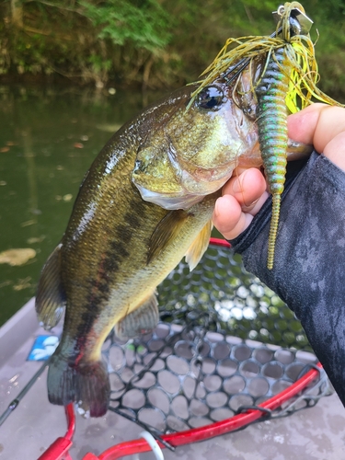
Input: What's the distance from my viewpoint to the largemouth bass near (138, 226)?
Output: 53.2 centimetres
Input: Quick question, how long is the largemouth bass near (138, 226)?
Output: 36.2 centimetres
